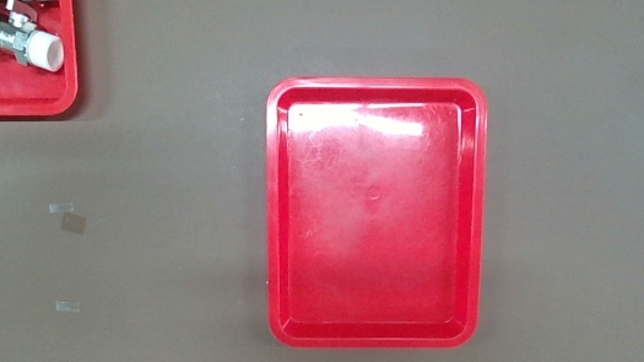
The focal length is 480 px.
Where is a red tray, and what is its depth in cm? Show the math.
Pixel: (375, 172)
Opposite edges: (377, 79), (377, 346)
Size in pixels = 346 − 79 = 267 px
Actual size ≈ 32.6 cm
Depth = focal length × actual size ÷ size in pixels = 480 × 32.6 ÷ 267 = 58.6 cm
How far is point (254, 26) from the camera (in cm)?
57.7
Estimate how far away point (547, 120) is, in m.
0.59
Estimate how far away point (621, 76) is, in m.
0.58
